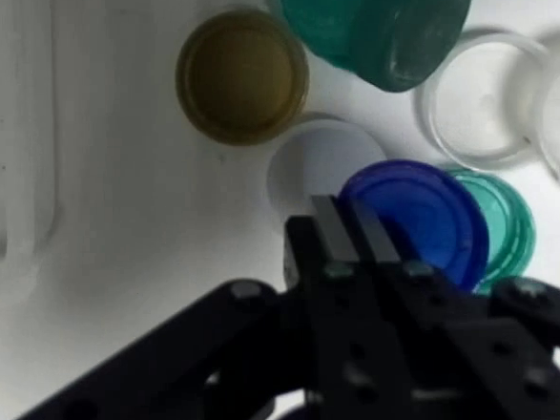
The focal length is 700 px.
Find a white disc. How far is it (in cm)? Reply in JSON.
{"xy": [318, 155], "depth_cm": 21.8}
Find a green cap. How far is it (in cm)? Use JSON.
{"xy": [505, 225], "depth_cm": 21.3}
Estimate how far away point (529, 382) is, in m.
0.095
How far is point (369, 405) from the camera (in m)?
0.091
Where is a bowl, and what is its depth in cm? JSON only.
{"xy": [22, 35], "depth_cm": 22.1}
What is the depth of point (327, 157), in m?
0.218
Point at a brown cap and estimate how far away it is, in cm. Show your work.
Location: (241, 76)
Opposite edges: (194, 30), (289, 125)
Size in the image = √((289 - 194)² + (125 - 30)²) = 134 px
Real size ≈ 4.1 cm
Distance = focal length × real size / size in the image = 700 × 4.1 / 134 = 21.4 cm
